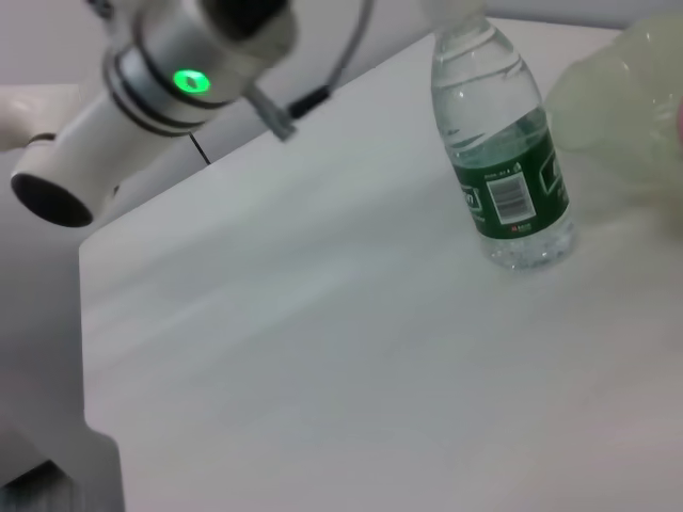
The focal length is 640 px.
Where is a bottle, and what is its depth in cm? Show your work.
Location: (489, 114)
Opposite edges: (444, 143), (545, 116)
Size in pixels = sqrt((545 - 444)^2 + (143 - 116)^2) = 105 px
Physical size ≈ 5.7 cm
Distance = focal length * physical size / size in pixels = 640 * 5.7 / 105 = 34.7 cm
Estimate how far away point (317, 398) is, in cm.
39.9
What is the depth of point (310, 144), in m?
0.753
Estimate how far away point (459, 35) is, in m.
0.342
